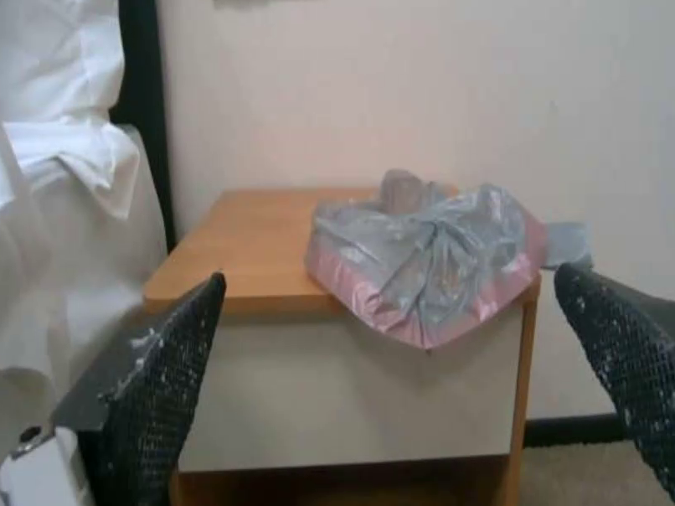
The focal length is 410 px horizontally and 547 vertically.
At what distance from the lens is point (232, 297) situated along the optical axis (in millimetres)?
394

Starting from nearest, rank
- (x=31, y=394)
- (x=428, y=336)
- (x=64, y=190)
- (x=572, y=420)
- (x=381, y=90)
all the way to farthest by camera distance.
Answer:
(x=31, y=394) → (x=428, y=336) → (x=64, y=190) → (x=381, y=90) → (x=572, y=420)

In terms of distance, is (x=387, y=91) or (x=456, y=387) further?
(x=387, y=91)

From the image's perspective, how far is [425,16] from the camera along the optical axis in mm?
648

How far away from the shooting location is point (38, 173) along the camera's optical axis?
0.408 meters

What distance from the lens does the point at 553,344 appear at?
0.807 metres

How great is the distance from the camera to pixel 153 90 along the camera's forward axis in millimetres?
653

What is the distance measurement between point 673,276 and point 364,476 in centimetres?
67.1

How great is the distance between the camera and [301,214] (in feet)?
1.925

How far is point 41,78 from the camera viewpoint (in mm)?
474

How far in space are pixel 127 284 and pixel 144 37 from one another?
0.993 feet

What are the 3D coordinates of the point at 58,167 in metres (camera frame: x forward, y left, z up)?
(0.425, 0.281, 0.065)

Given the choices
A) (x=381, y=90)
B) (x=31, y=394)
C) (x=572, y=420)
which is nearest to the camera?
(x=31, y=394)

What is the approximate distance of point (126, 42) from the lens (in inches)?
24.18

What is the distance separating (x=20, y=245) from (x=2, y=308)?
2.5 cm

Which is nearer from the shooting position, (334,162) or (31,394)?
(31,394)

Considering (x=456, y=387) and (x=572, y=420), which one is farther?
(x=572, y=420)

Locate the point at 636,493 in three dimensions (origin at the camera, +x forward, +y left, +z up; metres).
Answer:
(0.731, -0.554, -0.334)

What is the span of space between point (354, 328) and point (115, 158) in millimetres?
309

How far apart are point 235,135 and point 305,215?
0.198m

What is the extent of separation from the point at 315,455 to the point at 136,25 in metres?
0.528

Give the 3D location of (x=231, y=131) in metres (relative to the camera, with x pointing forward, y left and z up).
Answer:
(0.692, 0.175, 0.152)

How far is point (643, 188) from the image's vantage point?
28.60 inches
